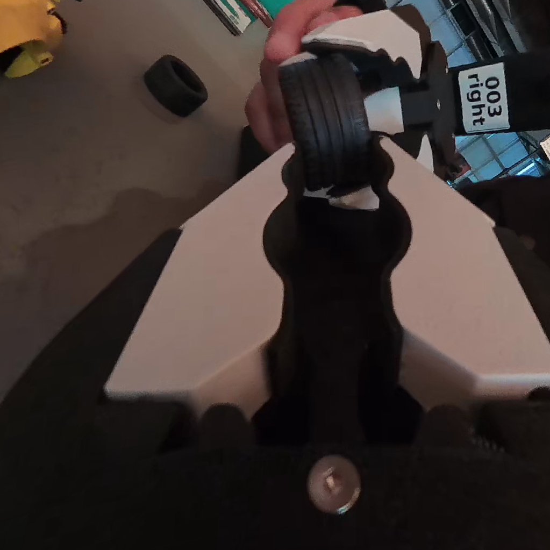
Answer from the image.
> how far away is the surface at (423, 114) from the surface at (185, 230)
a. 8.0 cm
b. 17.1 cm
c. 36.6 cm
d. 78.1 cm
b
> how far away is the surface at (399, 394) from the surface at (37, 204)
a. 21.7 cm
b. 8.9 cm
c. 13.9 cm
a
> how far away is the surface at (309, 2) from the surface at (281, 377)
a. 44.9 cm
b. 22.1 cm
b
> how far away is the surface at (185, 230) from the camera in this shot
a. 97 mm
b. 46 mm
a
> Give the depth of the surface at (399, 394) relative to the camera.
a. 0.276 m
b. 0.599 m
a
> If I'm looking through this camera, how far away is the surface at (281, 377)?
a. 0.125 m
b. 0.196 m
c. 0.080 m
c
